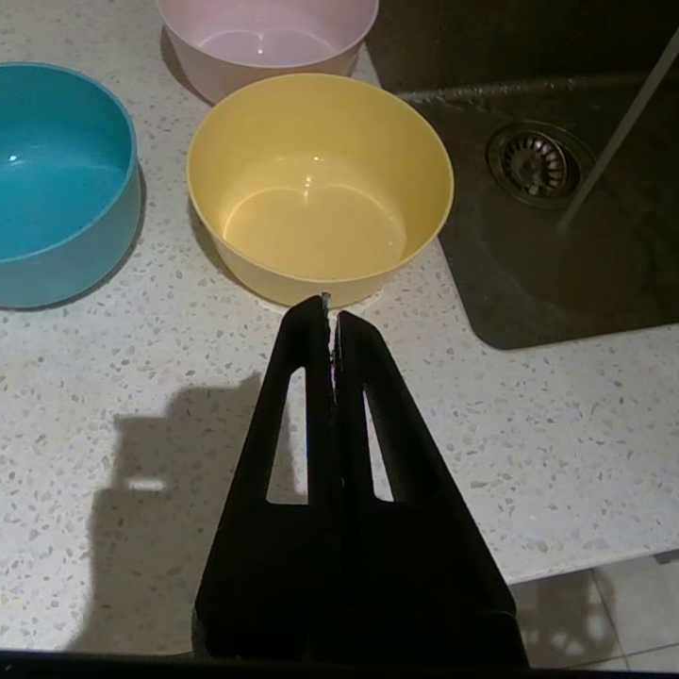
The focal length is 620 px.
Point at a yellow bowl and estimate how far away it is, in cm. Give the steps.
Position in the image: (321, 184)
Endpoints: (223, 261), (404, 104)
Size in the image = sqrt((404 - 223)**2 + (261 - 104)**2) = 240 px
True size ~ 11.9 cm
Distance = focal length * true size / size in the image = 620 * 11.9 / 240 = 30.7 cm
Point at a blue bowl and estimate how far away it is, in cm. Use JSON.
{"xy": [8, 178], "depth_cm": 32.8}
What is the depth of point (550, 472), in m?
0.281
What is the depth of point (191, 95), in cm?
36.8
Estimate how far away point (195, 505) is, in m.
0.268
